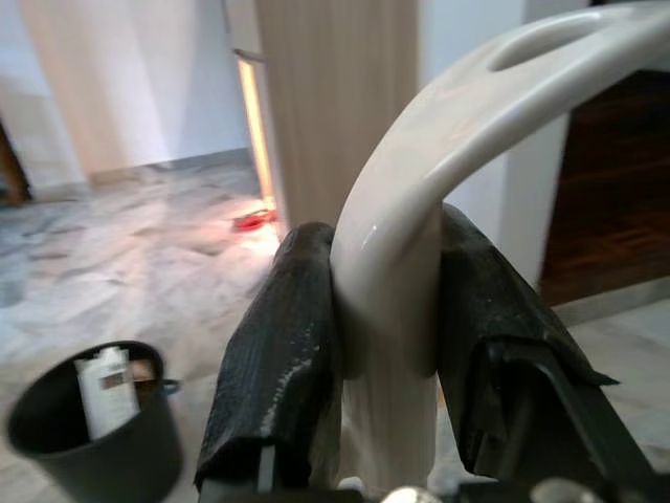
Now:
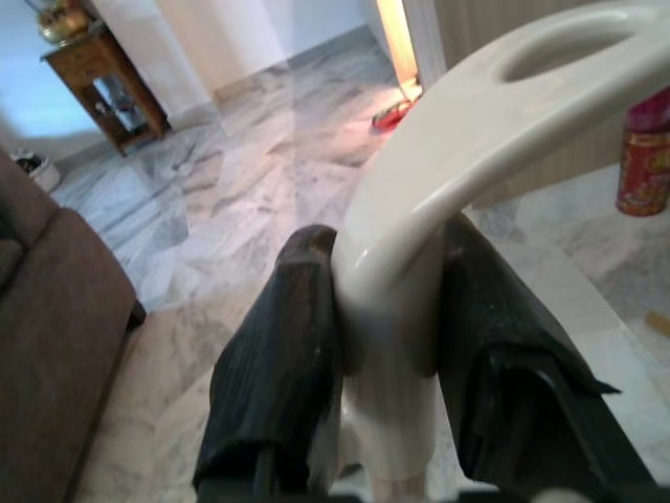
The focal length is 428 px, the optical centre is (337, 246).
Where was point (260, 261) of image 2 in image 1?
[97, 327]
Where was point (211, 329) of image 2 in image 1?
[23, 389]
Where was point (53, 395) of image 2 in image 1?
out of view
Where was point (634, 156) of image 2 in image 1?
hidden
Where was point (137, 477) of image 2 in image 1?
out of view
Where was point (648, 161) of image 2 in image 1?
hidden
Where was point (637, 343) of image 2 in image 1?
hidden
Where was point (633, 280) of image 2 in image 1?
hidden
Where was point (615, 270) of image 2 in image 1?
hidden
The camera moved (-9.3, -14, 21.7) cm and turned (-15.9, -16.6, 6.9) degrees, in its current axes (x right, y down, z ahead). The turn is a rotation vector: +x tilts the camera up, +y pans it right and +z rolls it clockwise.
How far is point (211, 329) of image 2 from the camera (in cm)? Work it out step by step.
Same point in image 1: (23, 389)
Lens distortion: small
Corrected for the turn = (23, 389) rotated by (15.9, 16.6, -6.9) degrees = (204, 277)
Disparity in y = 277 - 329 = -52 px
Pixels from centre = 277 - 246 = 31 px
Depth = (focal length * move down - pixels from centre * move ahead) / disparity = (428 * (-14) - 31 * 21.7) / (-52) = (-5992 - 672.7) / (-52) = -6664.7 / (-52) = 128.2 cm
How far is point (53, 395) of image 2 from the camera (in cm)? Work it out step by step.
Same point in image 1: out of view, so can't triangulate
Estimated depth ≈ 95.0 cm
